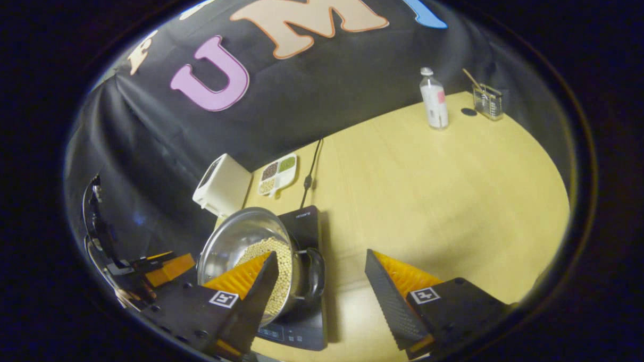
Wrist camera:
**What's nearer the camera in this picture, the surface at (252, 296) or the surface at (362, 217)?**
the surface at (252, 296)

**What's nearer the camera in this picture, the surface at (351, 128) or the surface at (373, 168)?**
the surface at (373, 168)

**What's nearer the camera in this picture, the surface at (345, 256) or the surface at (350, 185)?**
the surface at (345, 256)

